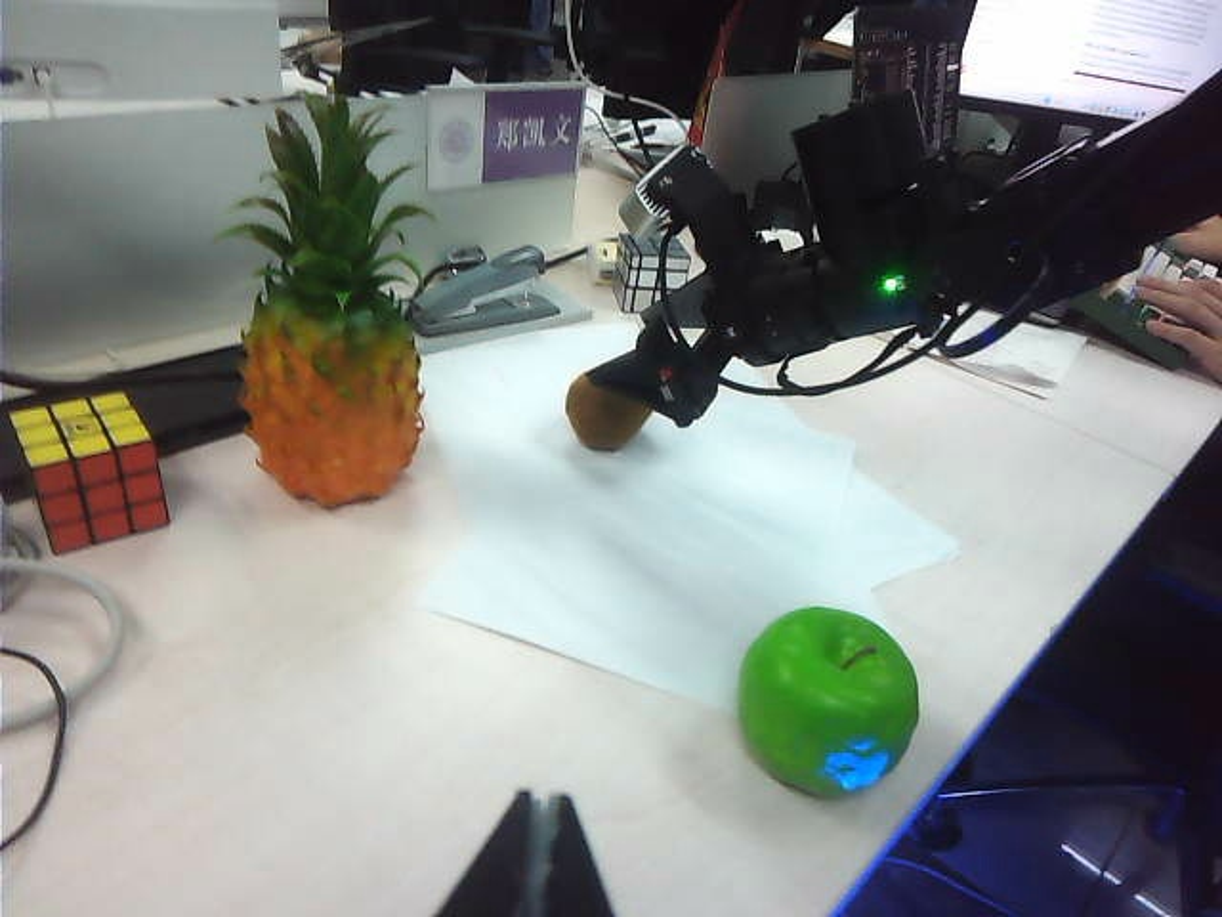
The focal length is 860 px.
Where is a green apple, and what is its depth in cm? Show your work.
Position in the image: (825, 698)
Opposite edges: (828, 608), (828, 797)
Size in the image = 797 - 608 = 189 px
Actual size ≈ 8.2 cm
Depth = focal length * actual size / size in the image = 860 * 8.2 / 189 = 37.3 cm
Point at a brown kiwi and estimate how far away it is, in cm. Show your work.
Position in the image: (602, 413)
Opposite edges: (565, 397), (635, 436)
Size in the image = sqrt((635 - 565)^2 + (436 - 397)^2) = 80 px
Actual size ≈ 5.6 cm
Depth = focal length * actual size / size in the image = 860 * 5.6 / 80 = 60.2 cm
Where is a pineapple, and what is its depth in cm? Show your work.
Position in the image: (329, 383)
Opposite edges: (321, 503), (328, 100)
Size in the image = sqrt((328 - 321)^2 + (503 - 100)^2) = 403 px
Actual size ≈ 22.0 cm
Depth = focal length * actual size / size in the image = 860 * 22.0 / 403 = 46.9 cm
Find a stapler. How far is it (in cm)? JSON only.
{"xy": [487, 287], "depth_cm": 73.0}
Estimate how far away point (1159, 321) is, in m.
0.910
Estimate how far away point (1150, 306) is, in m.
0.909
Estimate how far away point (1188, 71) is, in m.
1.359
